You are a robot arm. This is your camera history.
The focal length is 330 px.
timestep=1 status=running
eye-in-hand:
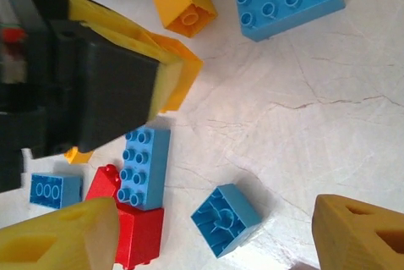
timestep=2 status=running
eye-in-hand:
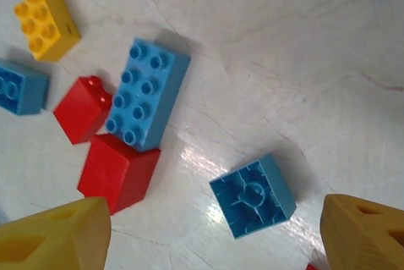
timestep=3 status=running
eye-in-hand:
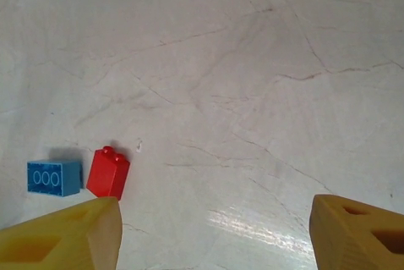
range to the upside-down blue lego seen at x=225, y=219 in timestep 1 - 22 cm.
